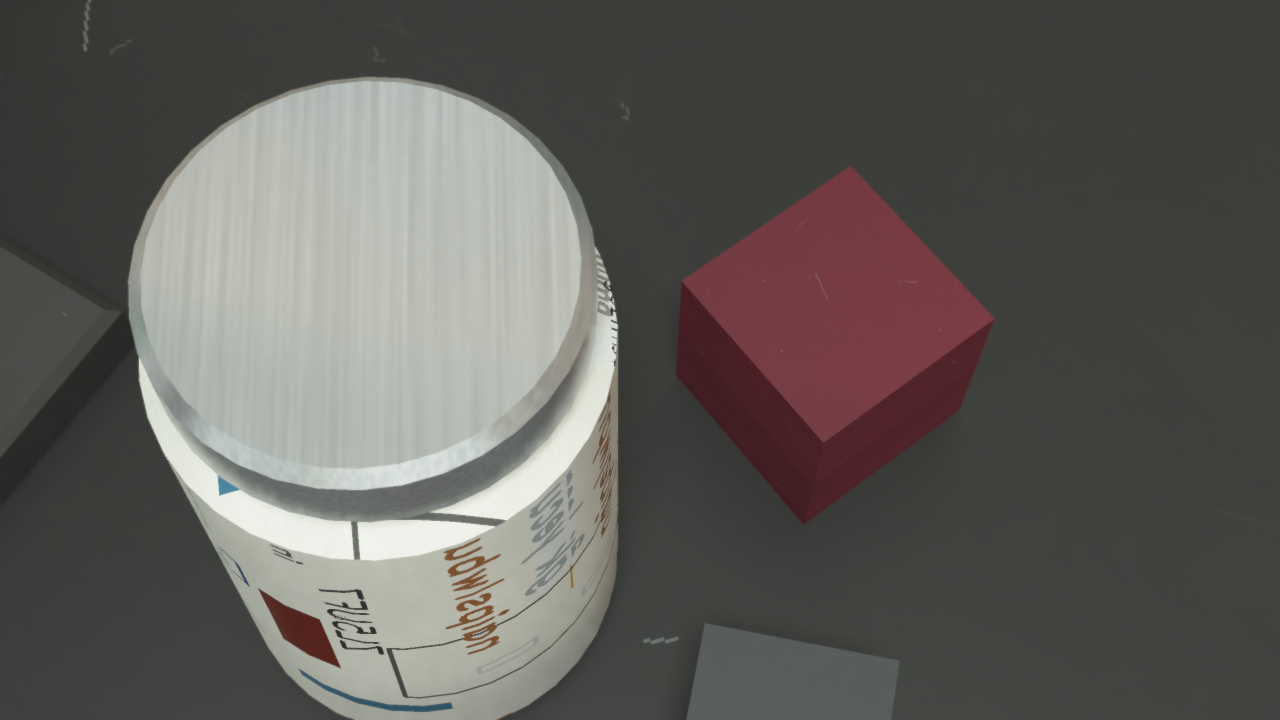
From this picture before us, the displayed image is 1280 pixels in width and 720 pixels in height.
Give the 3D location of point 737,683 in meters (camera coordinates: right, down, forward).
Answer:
(0.016, 0.052, 0.311)

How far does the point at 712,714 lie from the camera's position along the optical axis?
0.309 m

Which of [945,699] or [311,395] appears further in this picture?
[945,699]

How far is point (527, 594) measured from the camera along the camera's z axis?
28.8 cm

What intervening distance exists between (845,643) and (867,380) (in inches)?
2.01

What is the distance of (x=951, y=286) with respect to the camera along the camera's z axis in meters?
0.335

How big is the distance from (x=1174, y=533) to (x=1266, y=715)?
0.118 feet

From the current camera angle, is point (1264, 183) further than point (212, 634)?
Yes

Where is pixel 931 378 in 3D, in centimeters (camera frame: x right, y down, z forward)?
(5.0, 0.3, 33.6)

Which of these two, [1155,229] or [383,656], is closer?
[383,656]

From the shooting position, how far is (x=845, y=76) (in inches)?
15.72

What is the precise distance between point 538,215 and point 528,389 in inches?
0.98

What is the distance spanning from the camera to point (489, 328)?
0.247 metres

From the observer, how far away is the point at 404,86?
263mm

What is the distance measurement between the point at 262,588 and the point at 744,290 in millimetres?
100

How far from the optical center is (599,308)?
269 mm

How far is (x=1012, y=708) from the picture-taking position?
34.2 cm
